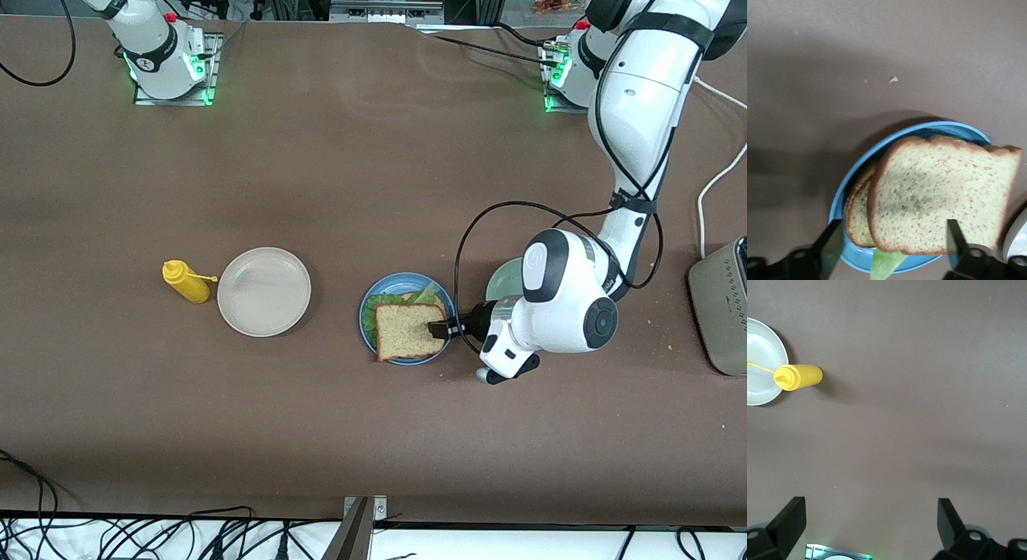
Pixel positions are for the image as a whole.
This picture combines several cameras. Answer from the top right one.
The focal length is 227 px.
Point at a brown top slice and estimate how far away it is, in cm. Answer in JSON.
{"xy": [945, 195], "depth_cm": 21.6}
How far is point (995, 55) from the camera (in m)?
0.233
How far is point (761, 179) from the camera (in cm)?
18.8
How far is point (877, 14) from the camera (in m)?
0.172
